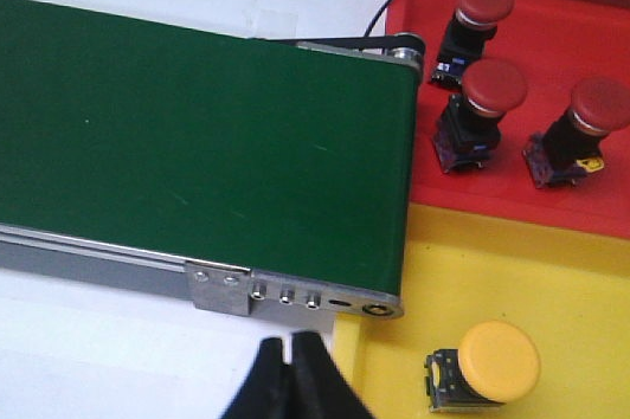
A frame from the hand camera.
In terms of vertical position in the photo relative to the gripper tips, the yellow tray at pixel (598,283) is further up.
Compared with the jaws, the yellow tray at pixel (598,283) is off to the right.
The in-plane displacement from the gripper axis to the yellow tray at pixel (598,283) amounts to 19 cm to the right and 10 cm down.
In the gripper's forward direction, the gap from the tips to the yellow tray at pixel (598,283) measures 24 cm.
